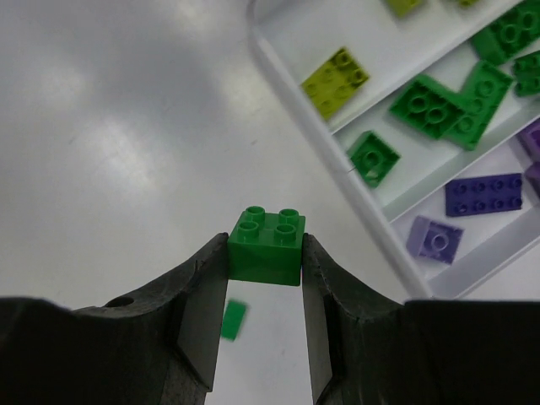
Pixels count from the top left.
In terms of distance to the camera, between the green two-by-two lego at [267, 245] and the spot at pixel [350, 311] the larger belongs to the green two-by-two lego at [267, 245].
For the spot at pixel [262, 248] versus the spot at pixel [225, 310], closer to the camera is the spot at pixel [262, 248].
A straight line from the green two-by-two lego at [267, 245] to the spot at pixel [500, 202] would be 238 millimeters long.
